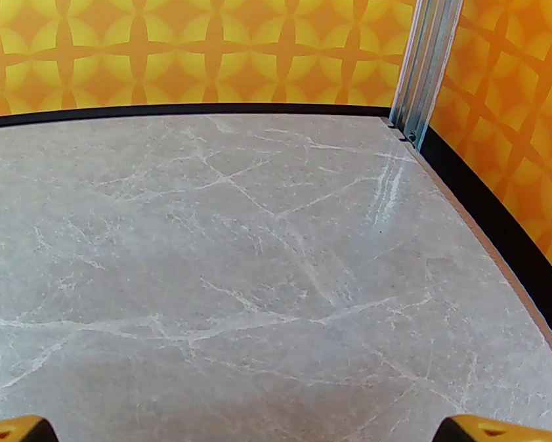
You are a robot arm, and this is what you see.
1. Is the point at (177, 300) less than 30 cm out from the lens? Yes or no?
Yes
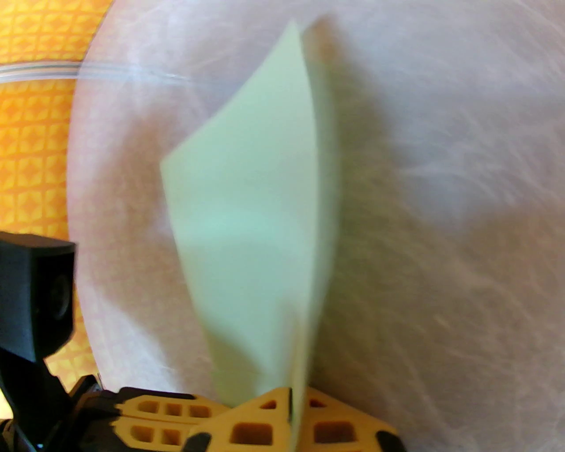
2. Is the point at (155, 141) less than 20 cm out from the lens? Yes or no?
Yes
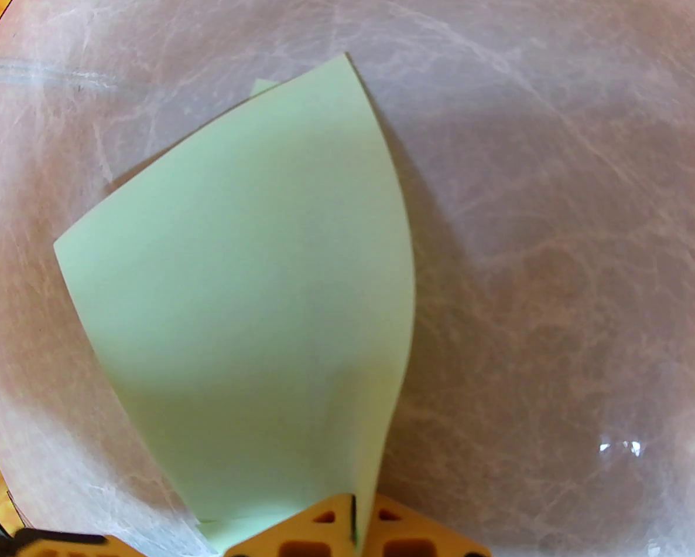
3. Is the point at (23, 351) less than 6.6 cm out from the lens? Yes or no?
No
